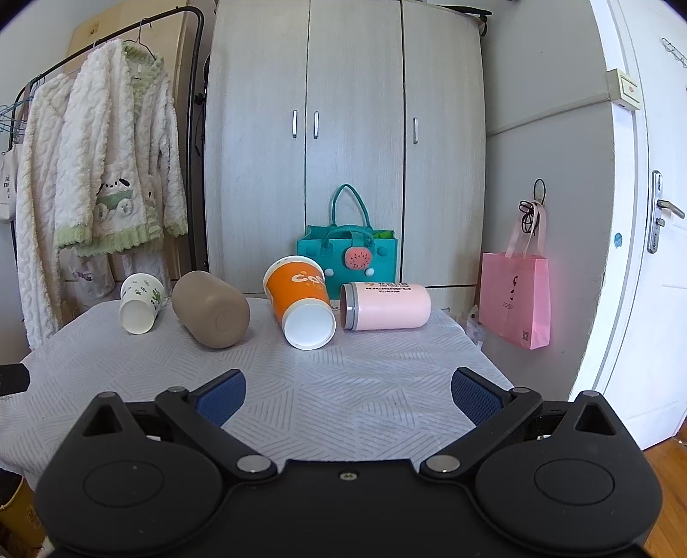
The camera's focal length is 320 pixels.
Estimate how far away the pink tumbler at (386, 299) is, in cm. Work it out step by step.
Real size ≈ 6.0 cm
Edge pixels: (386, 282), (386, 329)
Size in pixels = 329 − 282 = 47 px
Depth = focal length × real size / size in pixels = 320 × 6.0 / 47 = 40.9 cm
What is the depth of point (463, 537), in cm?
3.8
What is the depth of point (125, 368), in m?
0.285
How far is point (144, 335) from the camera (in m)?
0.364
